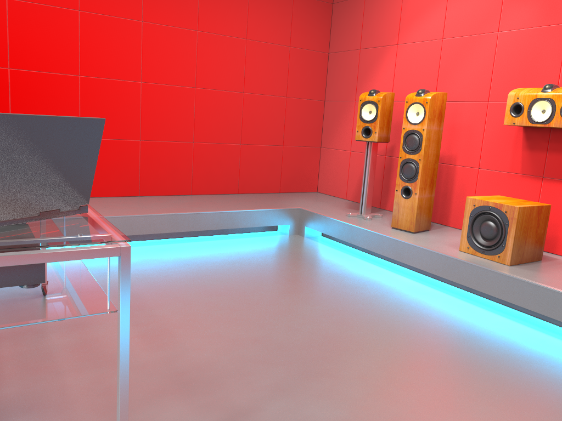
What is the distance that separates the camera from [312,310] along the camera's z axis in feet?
8.70

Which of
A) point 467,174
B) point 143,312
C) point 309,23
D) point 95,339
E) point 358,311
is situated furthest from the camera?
point 309,23

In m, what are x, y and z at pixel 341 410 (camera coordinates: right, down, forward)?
(0.21, 0.72, 1.74)

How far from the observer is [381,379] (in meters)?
1.98

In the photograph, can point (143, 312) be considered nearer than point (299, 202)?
Yes

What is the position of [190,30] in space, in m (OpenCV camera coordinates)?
(-0.81, -1.61, 4.34)

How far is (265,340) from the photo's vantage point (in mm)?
2250

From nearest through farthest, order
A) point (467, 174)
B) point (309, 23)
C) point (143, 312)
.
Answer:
point (143, 312) < point (467, 174) < point (309, 23)

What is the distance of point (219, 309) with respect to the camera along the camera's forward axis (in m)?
2.57

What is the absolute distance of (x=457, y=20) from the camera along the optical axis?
383 centimetres

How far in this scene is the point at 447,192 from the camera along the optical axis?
3.98 metres

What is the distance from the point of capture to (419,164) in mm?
3527

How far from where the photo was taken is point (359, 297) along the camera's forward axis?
290 centimetres

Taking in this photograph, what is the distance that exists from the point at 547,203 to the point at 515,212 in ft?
2.07

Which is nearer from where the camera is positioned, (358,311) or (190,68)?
(358,311)

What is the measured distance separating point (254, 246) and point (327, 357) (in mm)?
1866

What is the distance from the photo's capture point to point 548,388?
200cm

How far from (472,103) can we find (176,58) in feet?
8.30

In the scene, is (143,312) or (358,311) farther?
(358,311)

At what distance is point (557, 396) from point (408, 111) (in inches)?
86.4

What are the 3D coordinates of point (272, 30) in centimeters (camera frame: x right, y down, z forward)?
(-8, -177, 478)

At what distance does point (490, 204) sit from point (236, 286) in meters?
1.63

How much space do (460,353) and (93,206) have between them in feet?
9.28
